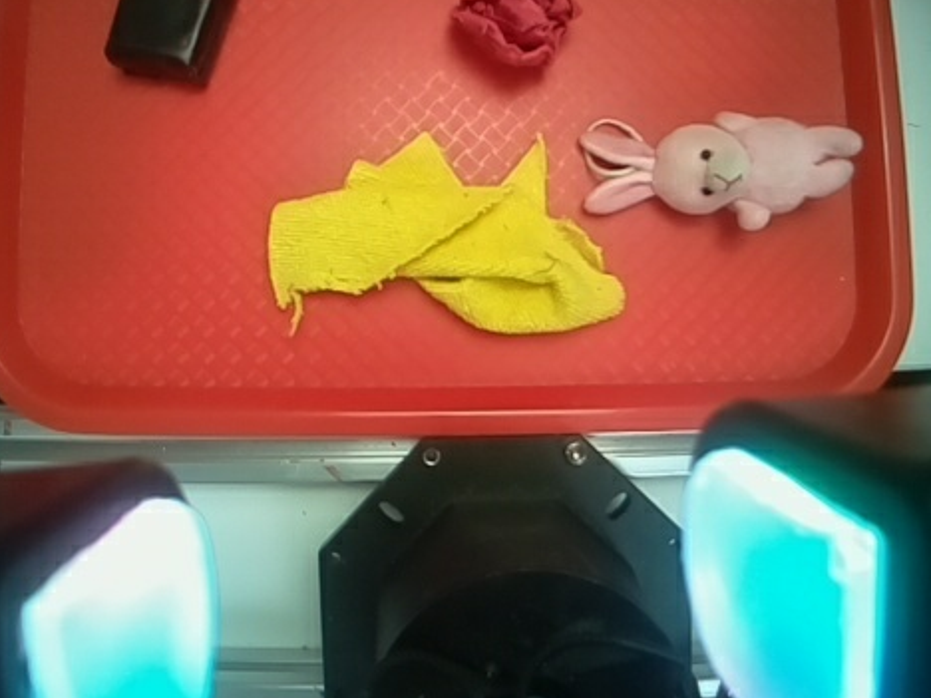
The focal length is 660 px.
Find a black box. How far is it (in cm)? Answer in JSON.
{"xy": [170, 18], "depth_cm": 26.4}
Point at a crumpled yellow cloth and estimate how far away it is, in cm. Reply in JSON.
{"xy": [442, 245], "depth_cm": 26.6}
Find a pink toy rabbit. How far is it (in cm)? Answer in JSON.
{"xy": [725, 170], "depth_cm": 26.1}
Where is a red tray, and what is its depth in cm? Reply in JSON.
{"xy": [448, 380], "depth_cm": 28.0}
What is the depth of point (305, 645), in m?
0.275
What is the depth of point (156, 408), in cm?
26.9
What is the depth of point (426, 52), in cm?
28.7
